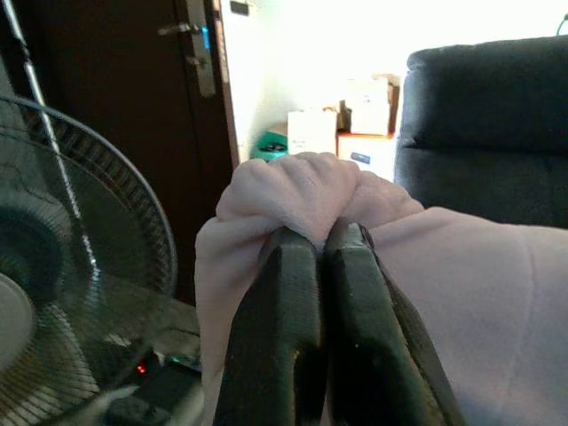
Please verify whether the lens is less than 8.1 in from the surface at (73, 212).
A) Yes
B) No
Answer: B) No
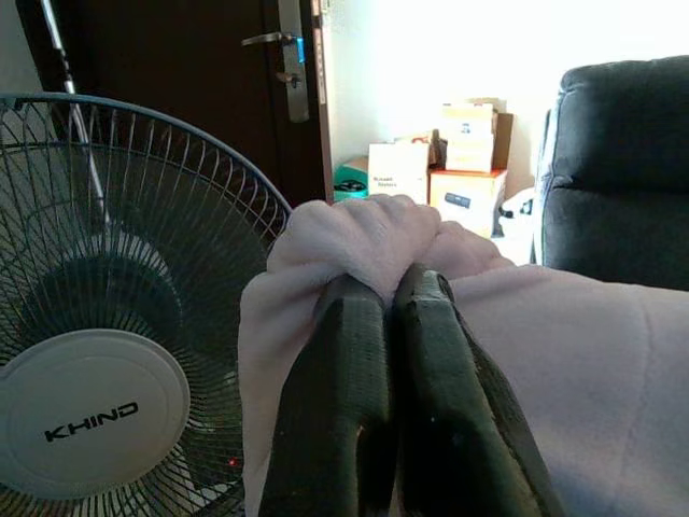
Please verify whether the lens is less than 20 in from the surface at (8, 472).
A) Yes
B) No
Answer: A) Yes
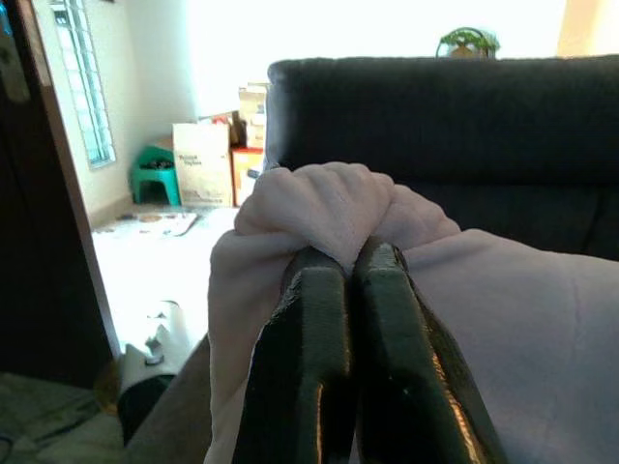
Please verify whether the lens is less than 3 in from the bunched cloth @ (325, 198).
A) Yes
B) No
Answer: B) No
